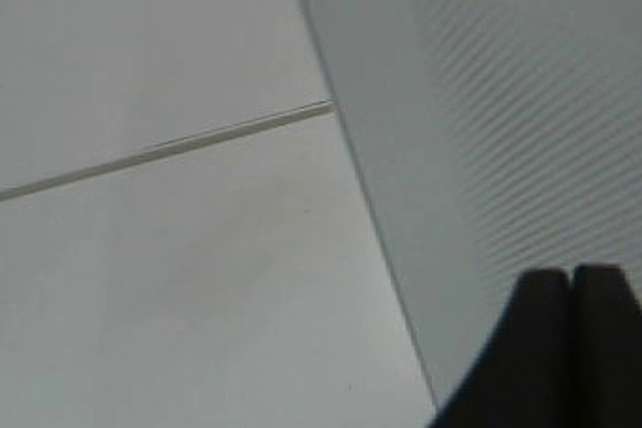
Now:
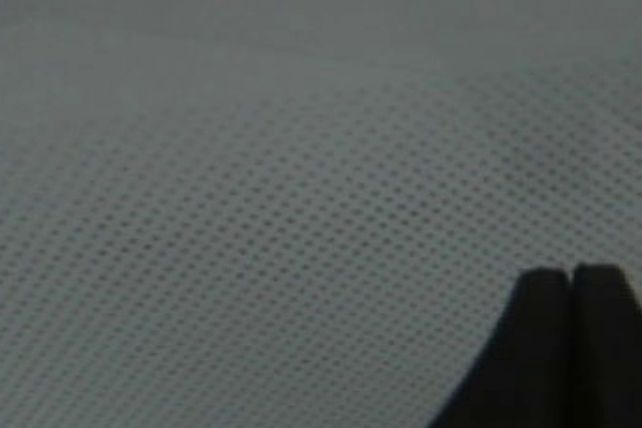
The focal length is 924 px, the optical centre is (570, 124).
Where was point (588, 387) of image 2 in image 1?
on the gripper
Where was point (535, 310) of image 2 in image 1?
on the gripper
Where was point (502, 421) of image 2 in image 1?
on the gripper
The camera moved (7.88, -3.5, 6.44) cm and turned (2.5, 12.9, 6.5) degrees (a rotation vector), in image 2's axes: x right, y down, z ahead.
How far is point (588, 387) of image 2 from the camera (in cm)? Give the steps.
Same point in image 1: it moves with the camera, so can't triangulate
Estimated depth ~ 9.1 cm
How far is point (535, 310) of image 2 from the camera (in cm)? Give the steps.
Same point in image 1: it moves with the camera, so can't triangulate
Estimated depth ~ 10.4 cm
